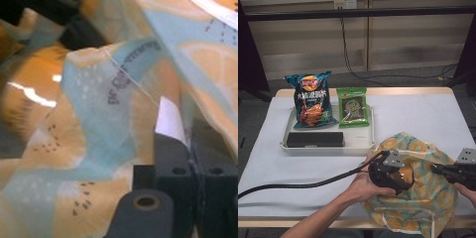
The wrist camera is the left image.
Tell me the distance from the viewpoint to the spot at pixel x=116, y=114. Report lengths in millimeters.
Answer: 121 millimeters
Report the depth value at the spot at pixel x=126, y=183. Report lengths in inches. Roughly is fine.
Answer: 4 inches
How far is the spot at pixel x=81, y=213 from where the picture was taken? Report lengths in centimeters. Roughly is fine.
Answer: 10 centimeters
